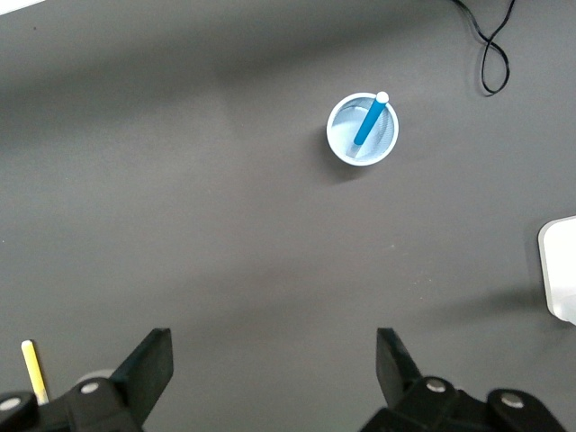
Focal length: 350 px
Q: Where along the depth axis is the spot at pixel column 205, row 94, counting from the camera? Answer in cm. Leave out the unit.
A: 53.8
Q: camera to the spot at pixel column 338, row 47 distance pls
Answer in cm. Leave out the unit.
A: 51.7
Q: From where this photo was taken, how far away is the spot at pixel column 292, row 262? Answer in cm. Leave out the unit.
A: 57.9
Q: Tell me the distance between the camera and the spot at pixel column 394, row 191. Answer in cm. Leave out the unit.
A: 55.0
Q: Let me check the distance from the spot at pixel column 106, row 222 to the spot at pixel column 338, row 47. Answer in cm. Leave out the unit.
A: 46.7
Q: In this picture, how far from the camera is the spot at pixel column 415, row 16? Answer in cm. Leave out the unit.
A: 50.5
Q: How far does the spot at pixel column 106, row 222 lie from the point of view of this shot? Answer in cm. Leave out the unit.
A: 58.1
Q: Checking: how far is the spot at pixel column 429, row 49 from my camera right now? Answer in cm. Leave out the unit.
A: 51.2
